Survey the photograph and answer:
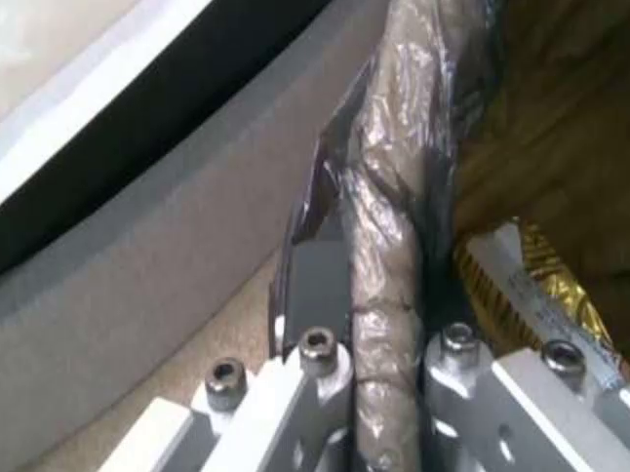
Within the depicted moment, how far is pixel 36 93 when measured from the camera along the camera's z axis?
0.319 meters

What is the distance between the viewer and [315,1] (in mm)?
562

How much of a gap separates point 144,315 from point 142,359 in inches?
2.01

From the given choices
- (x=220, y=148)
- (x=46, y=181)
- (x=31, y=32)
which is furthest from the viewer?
(x=220, y=148)

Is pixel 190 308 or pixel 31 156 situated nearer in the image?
pixel 31 156

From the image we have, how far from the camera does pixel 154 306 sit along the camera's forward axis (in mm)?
524

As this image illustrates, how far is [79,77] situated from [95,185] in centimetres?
11.6

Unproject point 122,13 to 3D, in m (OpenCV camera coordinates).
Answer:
(-0.137, -0.119, 0.340)

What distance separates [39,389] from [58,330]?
5.9 cm

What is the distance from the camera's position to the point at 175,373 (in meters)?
0.573

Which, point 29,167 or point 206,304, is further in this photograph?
point 206,304

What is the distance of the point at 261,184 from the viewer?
22.62 inches

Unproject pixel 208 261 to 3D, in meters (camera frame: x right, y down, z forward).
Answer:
(-0.122, 0.022, 0.555)

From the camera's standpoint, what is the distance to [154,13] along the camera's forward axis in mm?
353

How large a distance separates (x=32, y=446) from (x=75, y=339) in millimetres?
114

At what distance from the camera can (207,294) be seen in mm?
576

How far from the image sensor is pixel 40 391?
0.476m

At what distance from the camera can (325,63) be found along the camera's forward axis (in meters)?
0.589

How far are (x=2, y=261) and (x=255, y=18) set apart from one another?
289 mm

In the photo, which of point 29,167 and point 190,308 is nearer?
point 29,167

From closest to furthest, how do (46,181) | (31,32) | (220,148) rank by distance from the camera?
1. (31,32)
2. (46,181)
3. (220,148)

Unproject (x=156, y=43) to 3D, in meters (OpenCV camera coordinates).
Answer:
(-0.118, -0.107, 0.355)

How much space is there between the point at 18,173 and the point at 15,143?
1.6 centimetres
